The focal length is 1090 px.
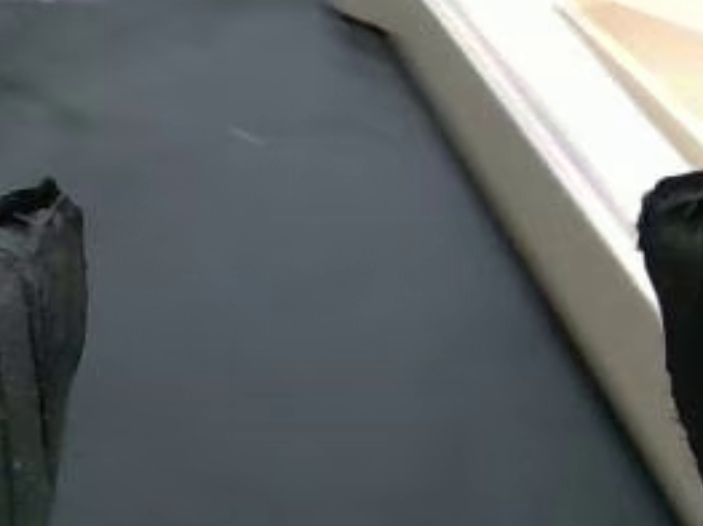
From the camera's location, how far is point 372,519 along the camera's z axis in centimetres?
24.8

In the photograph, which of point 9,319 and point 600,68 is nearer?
point 9,319

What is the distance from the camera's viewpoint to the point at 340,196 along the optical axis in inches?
13.82

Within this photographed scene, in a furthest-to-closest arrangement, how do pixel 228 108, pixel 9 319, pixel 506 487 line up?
1. pixel 228 108
2. pixel 506 487
3. pixel 9 319

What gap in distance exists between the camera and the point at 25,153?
348 millimetres

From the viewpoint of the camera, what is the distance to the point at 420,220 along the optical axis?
0.345m

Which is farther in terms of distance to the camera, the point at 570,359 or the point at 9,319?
the point at 570,359

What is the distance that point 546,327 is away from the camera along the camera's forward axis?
1.014 ft

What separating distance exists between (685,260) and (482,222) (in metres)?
0.251

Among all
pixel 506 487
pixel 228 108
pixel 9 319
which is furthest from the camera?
pixel 228 108

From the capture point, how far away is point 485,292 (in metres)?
0.319

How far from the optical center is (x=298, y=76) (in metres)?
0.414

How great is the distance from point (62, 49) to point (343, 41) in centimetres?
11.6

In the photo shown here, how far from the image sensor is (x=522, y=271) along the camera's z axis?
0.329m

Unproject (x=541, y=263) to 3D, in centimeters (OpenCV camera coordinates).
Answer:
(5.5, -0.1, 32.2)

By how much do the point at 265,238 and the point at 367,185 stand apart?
4.7cm

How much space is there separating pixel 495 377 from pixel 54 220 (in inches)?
8.11

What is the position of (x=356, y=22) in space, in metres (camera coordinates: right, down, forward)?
(0.002, -0.105, 0.460)

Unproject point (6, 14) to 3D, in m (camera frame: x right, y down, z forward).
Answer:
(-0.146, -0.104, 0.431)

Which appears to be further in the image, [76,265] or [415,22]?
[415,22]

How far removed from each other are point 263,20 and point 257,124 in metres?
0.089

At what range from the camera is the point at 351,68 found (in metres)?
0.426

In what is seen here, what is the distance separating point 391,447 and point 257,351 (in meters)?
0.045
